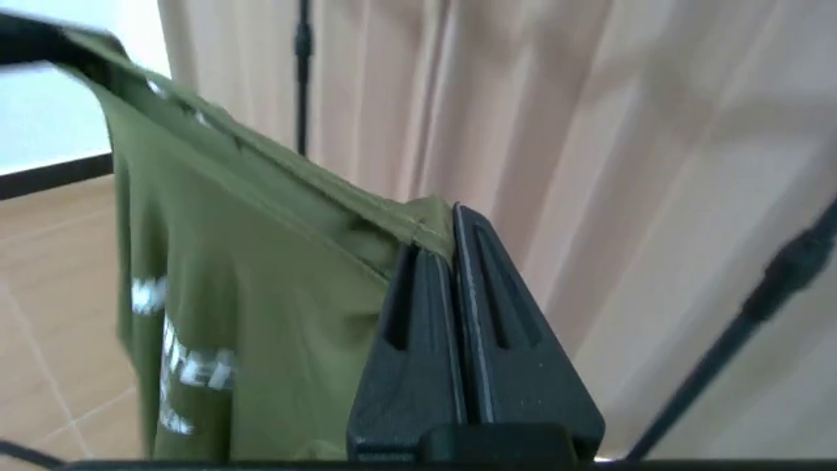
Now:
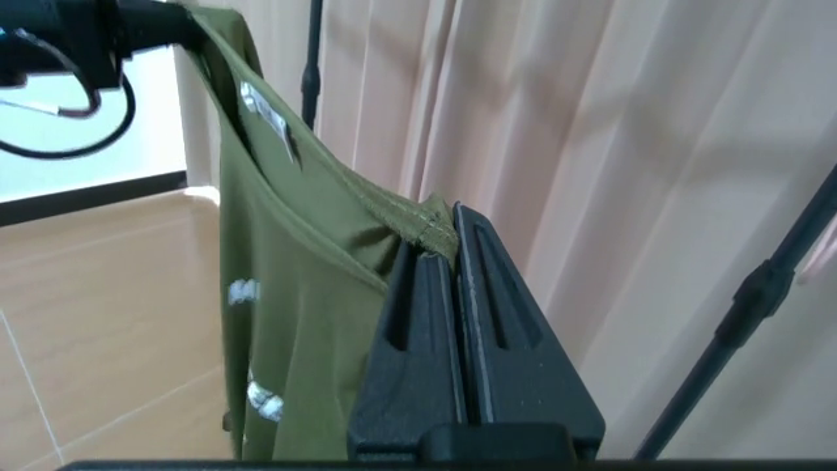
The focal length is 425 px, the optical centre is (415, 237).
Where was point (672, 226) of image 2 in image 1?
[690, 192]
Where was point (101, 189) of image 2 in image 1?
[97, 162]
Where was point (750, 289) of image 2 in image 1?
[783, 262]
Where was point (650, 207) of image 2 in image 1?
[667, 172]
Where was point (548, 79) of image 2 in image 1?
[561, 35]
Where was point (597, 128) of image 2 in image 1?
[612, 89]
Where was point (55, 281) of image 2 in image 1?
[57, 258]
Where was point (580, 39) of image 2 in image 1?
out of view
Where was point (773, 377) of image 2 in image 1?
[788, 345]
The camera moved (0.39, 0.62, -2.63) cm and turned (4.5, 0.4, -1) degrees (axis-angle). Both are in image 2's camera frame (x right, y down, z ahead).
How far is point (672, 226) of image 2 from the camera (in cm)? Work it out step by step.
Same point in image 1: (690, 192)
Lens distortion: small
Without the rotation = (690, 192) rotated by (-4.5, -0.4, 1) degrees = (685, 230)
Parallax in x = 685 - 672 = 13 px
Pixels from centre = 685 - 415 = 270 px
Depth = (focal length * move right - pixels from centre * move ahead) / parallax = (425 * 0.39 - 270 * (-2.63)) / 13 = (165.75 - (-710.1)) / 13 = 875.85 / 13 = 67.4 cm
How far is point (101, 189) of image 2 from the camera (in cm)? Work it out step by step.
Same point in image 1: (97, 162)
Lens distortion: small
Without the rotation = (97, 162) rotated by (-4.5, -0.4, 1) degrees = (97, 190)
Parallax in x = 97 - 101 = -4 px, too small to triangulate
Estimated depth ≈ 162.0 cm
